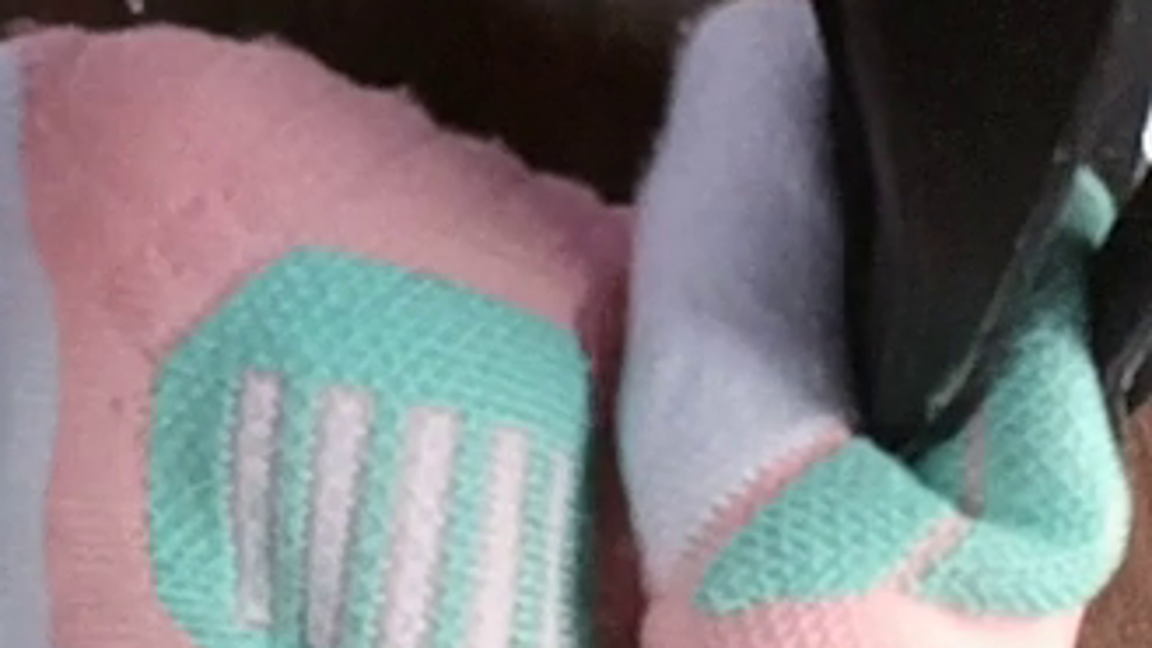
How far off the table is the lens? 0.113 m.
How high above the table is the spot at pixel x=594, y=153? 0.000 m.
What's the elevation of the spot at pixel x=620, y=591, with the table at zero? 0.026 m.
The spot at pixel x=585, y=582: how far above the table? 0.025 m.
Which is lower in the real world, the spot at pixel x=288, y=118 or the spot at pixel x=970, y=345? The spot at pixel x=288, y=118.
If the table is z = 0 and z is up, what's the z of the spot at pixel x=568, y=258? 0.023 m.
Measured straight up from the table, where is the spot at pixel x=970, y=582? 0.044 m.
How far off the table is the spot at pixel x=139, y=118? 0.015 m.
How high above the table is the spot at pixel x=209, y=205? 0.018 m.
